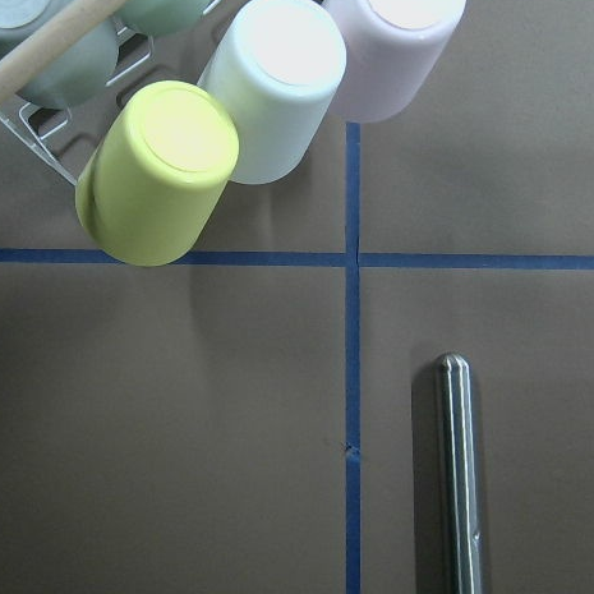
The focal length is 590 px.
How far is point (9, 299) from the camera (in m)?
0.421
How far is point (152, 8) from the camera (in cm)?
33.0
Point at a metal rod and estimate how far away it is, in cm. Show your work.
Location: (452, 367)
Edge pixels: (447, 475), (477, 473)
Apparent span = sqrt((477 - 447)**2 + (475 - 473)**2) = 30 px
Physical span ~ 2.1 cm
Depth = focal length * physical span / apparent span = 590 * 2.1 / 30 = 41.3 cm
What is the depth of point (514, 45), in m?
0.427
